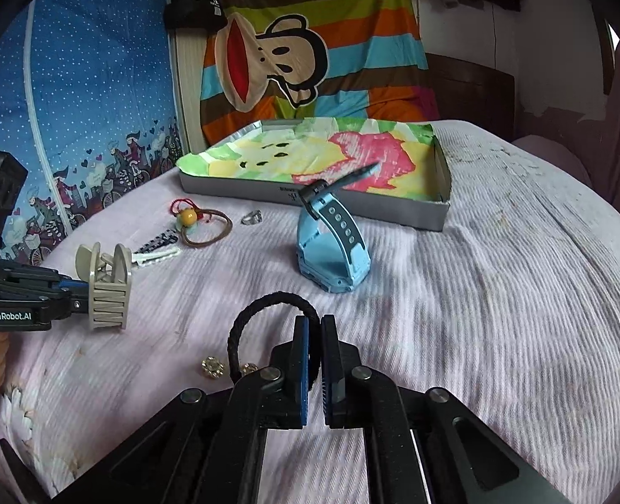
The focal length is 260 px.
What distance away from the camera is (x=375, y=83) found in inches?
43.40

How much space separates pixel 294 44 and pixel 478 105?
115.8 cm

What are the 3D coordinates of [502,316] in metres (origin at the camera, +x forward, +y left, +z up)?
(0.124, -0.122, -0.040)

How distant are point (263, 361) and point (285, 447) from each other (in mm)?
58

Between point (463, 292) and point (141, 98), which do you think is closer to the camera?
point (463, 292)

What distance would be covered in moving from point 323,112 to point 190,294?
1211 mm

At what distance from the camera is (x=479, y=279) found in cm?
15.1

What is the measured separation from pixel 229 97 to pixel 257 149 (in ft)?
3.442

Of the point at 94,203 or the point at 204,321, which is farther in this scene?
the point at 94,203

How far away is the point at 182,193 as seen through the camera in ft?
1.049

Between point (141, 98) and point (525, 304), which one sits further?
point (141, 98)

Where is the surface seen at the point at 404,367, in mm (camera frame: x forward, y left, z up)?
(122, -52, -62)

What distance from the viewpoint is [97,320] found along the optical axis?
0.381ft

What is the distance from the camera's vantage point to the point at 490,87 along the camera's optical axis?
1.016 meters

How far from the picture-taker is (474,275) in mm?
156

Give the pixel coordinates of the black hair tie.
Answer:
[262, 311]

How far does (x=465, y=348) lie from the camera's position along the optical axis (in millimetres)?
119

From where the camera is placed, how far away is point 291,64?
117.2cm
